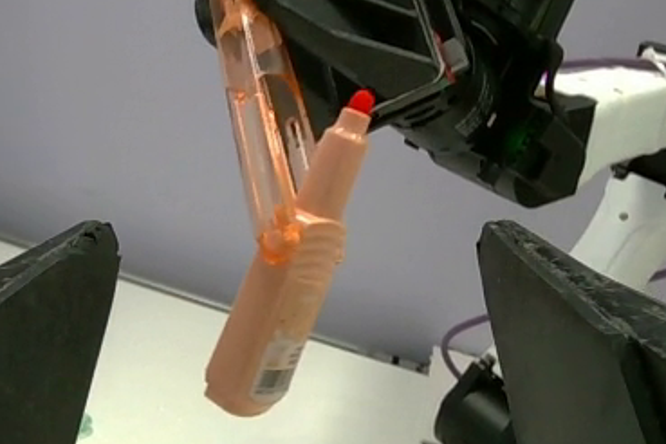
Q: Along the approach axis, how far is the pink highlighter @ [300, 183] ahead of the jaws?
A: 17 millimeters from the fingertips.
